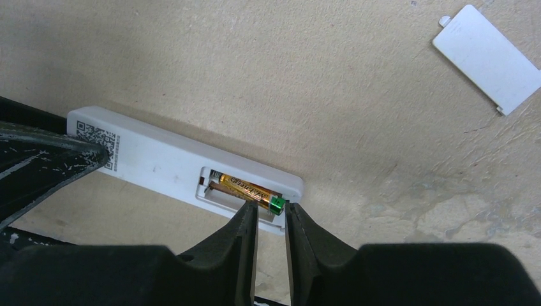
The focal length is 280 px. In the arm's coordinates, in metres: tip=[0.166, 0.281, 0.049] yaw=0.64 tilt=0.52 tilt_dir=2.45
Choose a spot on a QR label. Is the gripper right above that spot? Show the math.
QR label: pixel (92, 134)
Going straight down, the gripper lands at: (276, 191)
Offset right in the picture ≈ -0.110 m
Offset up in the picture ≈ 0.033 m
Picture right, in the arm's axes = (cos(yaw), sin(yaw)) = (cos(0.64), sin(0.64)) = (0.802, 0.597)
Picture up, in the arm's axes = (-sin(yaw), cos(yaw)) = (-0.597, 0.802)
Move = offset right · picture right + offset up · picture up = -0.110 · (0.802, 0.597) + 0.033 · (-0.597, 0.802) = (-0.108, -0.039) m
New position = tip + move = (0.166, 0.281) + (-0.108, -0.039) = (0.058, 0.242) m
Length of the move = √((-0.108)² + (-0.039)²) = 0.115 m
Lined up (within 0.02 m)? 0.115 ≥ 0.02, so no
